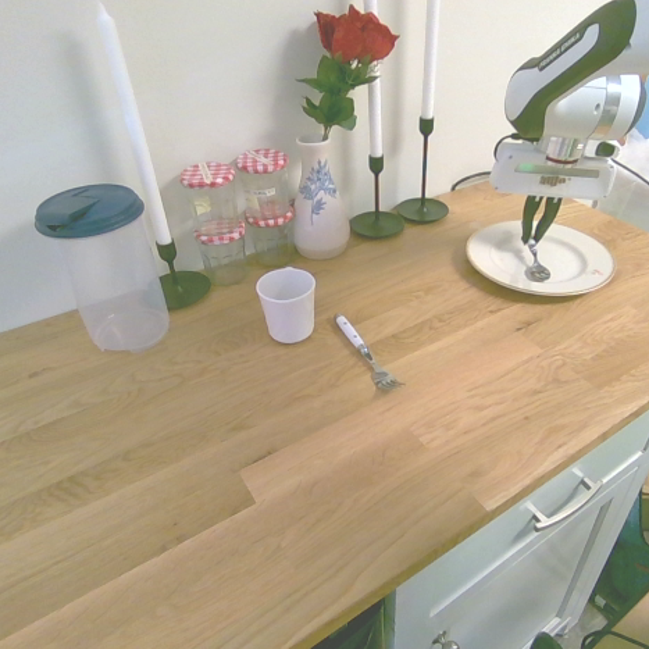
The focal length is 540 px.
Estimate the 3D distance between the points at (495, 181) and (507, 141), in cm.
6.4
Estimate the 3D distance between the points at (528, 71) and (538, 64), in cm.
2.1
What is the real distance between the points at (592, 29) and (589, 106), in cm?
13.7
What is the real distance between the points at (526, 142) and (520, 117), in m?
0.16
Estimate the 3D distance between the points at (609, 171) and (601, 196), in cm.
4.6
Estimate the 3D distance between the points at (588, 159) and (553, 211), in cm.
10.6
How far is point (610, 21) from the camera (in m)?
0.54
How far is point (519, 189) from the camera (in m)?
0.89
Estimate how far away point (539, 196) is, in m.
0.91
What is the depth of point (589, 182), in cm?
88.6
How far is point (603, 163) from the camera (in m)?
0.86
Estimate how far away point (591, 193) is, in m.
0.90
